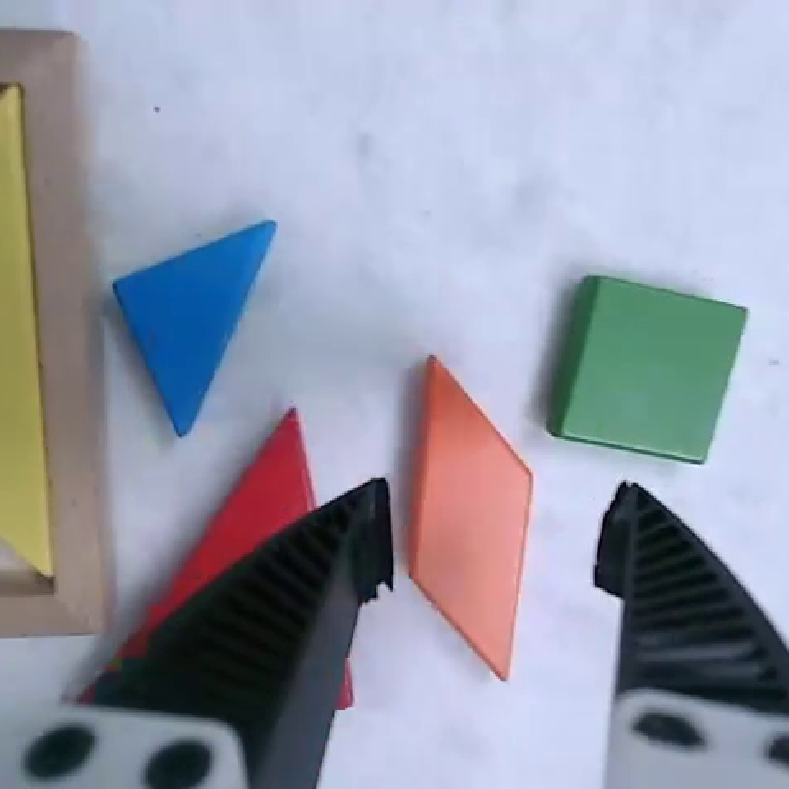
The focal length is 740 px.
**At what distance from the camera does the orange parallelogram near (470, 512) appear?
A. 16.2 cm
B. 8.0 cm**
A

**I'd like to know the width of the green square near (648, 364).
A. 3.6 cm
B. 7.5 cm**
A

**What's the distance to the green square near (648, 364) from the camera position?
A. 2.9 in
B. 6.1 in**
B

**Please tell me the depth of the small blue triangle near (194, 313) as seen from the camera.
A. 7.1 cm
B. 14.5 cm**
B

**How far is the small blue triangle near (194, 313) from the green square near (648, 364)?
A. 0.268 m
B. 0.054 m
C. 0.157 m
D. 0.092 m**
D

